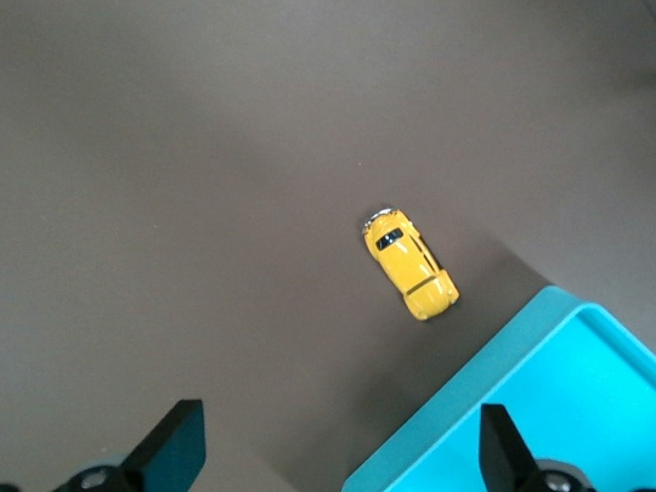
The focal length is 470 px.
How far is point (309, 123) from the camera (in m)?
0.43
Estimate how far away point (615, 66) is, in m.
0.41
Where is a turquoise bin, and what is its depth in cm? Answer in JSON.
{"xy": [594, 403], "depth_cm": 45.3}
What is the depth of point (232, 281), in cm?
46.3
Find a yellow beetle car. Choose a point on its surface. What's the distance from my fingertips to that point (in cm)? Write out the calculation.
Where the fingertips would meet: pixel (346, 413), depth ≈ 16.4 cm
Yellow beetle car: pixel (396, 246), depth ≈ 41.7 cm
Ahead = object depth - fingertip depth = 41.7 - 16.4 = 25.3 cm
Right of the fingertips ≈ 2.8 cm
Down from the fingertips ≈ -5.7 cm
Total distance = √(ahead² + right² + down²) = √(25.3² + 2.8² + (-5.7)²) = 26.1 cm
